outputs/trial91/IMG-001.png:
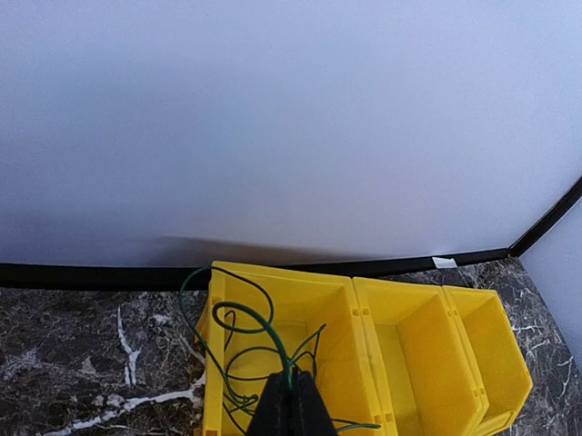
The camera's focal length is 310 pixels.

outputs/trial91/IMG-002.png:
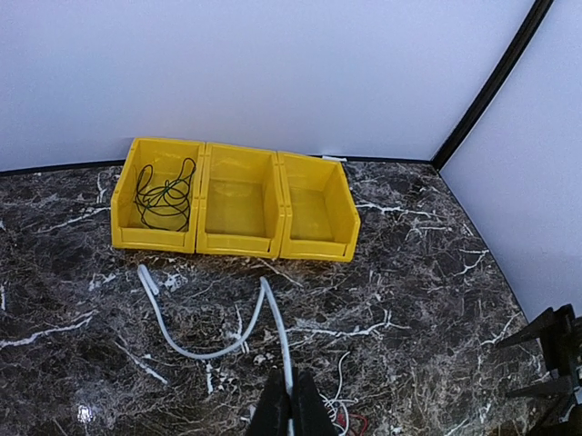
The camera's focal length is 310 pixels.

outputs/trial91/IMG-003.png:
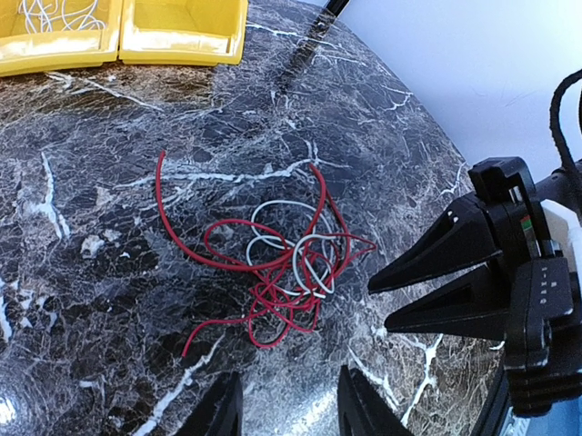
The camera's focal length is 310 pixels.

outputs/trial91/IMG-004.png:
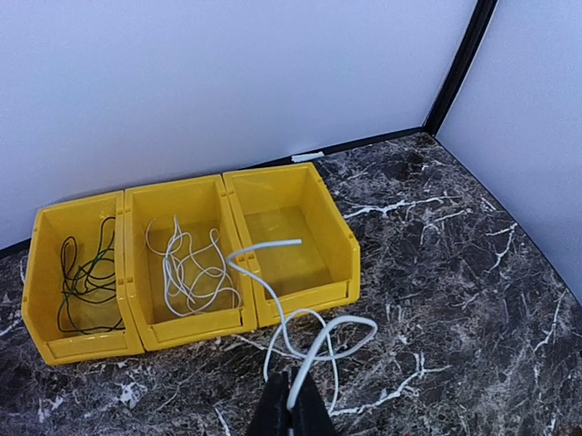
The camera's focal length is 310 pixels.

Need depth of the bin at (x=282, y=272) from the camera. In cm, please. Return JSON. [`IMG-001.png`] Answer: {"result_cm": 24.0}
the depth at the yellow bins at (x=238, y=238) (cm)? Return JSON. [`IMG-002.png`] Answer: {"result_cm": 43.5}
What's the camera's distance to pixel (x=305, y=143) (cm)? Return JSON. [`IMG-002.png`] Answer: {"result_cm": 66.9}
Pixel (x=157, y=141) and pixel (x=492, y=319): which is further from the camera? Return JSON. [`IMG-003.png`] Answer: {"result": "pixel (x=157, y=141)"}
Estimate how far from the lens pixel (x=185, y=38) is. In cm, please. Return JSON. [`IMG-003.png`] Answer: {"result_cm": 23.8}
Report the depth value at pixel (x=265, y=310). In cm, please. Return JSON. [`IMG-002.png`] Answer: {"result_cm": 42.6}
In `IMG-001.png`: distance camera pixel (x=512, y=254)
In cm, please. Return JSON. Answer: {"result_cm": 66.9}
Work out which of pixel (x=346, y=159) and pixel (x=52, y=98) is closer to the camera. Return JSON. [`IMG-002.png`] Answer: {"result": "pixel (x=52, y=98)"}
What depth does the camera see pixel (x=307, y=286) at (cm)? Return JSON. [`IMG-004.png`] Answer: {"result_cm": 37.5}
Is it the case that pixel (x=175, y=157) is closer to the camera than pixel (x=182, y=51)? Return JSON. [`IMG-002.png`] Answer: {"result": false}
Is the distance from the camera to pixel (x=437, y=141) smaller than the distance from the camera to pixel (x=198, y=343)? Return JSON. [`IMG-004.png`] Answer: {"result": false}
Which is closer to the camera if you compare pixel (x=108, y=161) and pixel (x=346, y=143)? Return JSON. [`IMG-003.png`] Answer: {"result": "pixel (x=108, y=161)"}
